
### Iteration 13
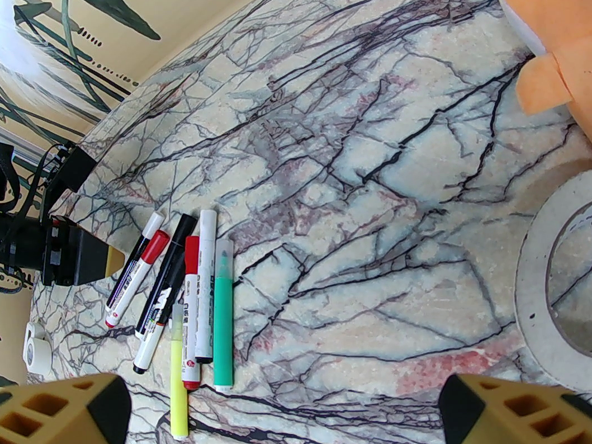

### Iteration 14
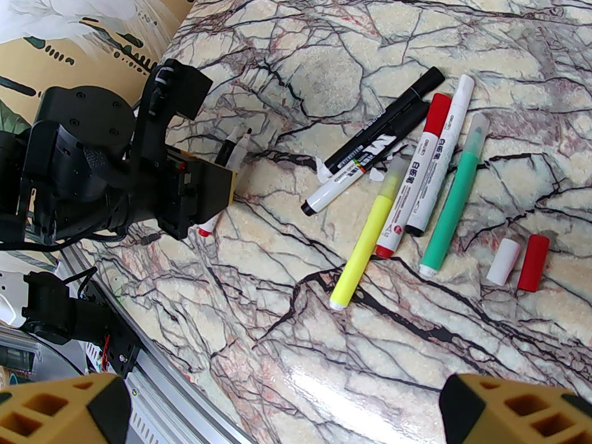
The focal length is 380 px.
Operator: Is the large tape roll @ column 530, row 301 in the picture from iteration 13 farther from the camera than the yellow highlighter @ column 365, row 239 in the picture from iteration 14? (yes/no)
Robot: No.
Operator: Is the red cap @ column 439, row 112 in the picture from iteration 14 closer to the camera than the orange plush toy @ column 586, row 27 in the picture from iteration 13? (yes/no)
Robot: No.
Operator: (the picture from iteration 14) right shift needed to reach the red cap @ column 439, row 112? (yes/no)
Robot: Yes.
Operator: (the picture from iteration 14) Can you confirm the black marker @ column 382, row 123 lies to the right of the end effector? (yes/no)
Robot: Yes.
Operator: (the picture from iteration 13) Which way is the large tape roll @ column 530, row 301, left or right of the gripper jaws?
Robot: right
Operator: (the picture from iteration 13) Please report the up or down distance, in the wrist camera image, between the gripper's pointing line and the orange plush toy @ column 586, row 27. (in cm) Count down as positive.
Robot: -10.0
